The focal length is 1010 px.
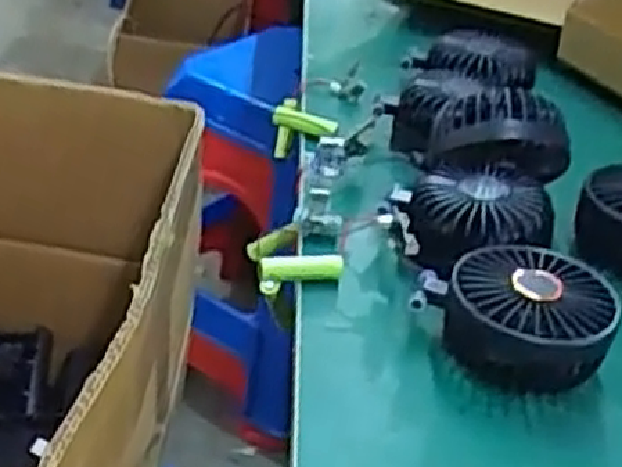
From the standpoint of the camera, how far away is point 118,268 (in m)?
0.698

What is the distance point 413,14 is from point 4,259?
48.9 centimetres

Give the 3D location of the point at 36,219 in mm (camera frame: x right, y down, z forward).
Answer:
(-189, -10, 686)

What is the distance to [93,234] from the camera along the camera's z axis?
686 mm

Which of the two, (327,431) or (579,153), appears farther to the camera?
(579,153)

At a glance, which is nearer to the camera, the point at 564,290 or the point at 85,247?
the point at 564,290

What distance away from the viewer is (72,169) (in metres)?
0.658

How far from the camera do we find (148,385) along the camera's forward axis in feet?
1.607

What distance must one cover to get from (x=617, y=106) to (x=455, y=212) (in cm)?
31.1

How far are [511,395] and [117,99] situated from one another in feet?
0.961

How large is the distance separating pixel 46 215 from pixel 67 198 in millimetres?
22

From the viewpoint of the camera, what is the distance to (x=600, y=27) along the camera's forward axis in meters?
0.921

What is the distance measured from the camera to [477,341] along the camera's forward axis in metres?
0.538

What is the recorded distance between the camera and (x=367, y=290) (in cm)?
60.7

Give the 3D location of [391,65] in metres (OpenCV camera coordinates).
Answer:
(0.065, -0.138, 0.855)

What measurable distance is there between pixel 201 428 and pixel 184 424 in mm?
26

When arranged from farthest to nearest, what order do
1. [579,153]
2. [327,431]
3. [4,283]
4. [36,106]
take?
1. [579,153]
2. [4,283]
3. [36,106]
4. [327,431]

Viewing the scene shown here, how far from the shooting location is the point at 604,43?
2.936ft

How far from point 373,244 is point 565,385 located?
0.146m

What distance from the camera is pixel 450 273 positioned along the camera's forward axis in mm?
568

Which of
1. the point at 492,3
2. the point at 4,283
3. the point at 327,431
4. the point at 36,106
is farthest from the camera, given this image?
the point at 492,3

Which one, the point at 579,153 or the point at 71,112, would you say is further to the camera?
the point at 579,153

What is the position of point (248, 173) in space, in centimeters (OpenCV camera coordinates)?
(-8.2, -7.8, 133.4)
